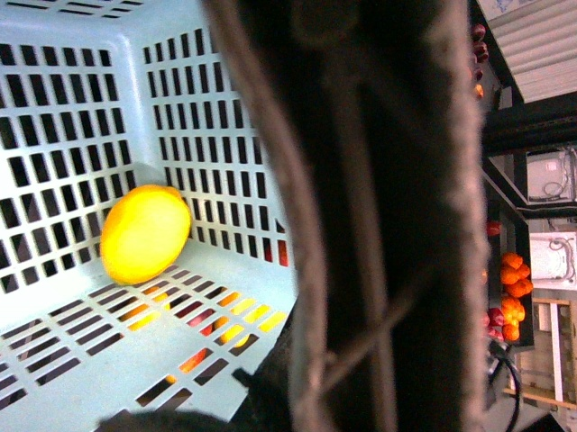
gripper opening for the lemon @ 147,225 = 7.4 centimetres
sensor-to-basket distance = 28.4 centimetres
